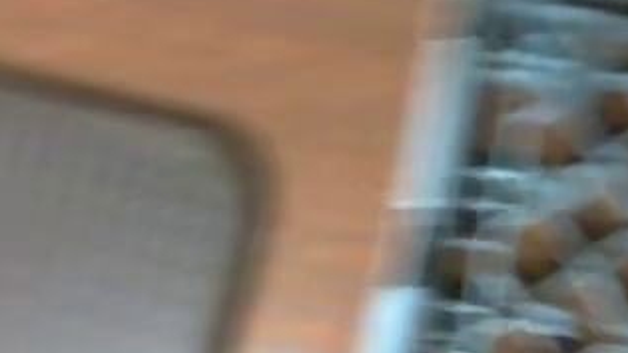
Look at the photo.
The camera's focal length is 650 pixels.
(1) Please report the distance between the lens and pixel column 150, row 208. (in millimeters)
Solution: The depth is 356 mm.
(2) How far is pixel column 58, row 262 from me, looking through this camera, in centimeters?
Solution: Pixel column 58, row 262 sits about 36.0 cm away.
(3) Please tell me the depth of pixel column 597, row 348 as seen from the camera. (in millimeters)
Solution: That's 300 mm.
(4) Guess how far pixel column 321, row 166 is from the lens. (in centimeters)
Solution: It's about 34.5 cm away.
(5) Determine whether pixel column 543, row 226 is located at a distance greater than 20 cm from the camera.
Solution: Yes.
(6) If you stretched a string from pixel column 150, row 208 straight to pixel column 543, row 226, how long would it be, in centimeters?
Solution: About 20.6 cm, straight-line.
